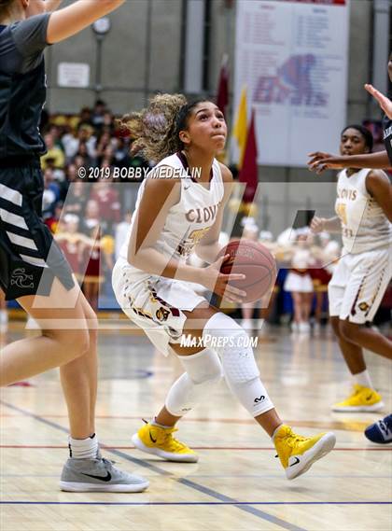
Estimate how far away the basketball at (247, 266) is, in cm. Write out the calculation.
Endpoints: (248, 239), (248, 303)
Real span ≈ 29.1 cm
Apparent span = 303 - 239 = 64 px
Focal length ≈ 1050 px
Depth = focal length × real span / apparent span = 1050 × 29.1 / 64 = 477.4 cm
